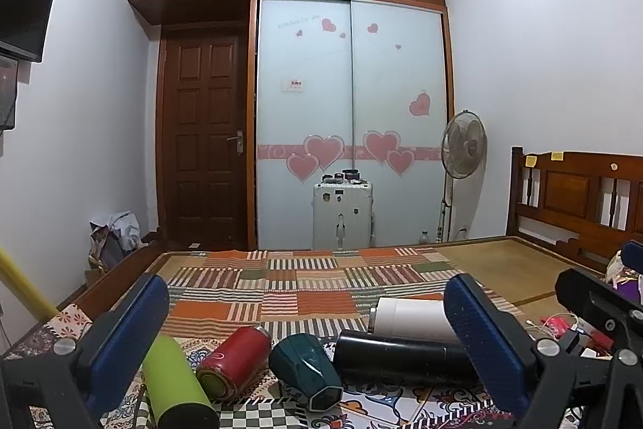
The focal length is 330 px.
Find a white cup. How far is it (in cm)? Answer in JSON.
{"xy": [409, 316], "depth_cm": 41.2}
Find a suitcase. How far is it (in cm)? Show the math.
Location: (341, 214)
Endpoints: (313, 214), (371, 214)
Size in the image = 371 - 313 = 58 px
True size ≈ 35.9 cm
Distance from the camera = focal length × true size / size in the image = 330 × 35.9 / 58 = 204.3 cm
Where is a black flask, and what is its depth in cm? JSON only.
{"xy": [403, 359], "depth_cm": 34.6}
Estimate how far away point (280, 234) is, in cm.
238.8
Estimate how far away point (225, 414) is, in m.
0.306
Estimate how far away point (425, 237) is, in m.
2.471
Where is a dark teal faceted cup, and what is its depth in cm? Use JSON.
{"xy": [307, 368], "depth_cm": 32.8}
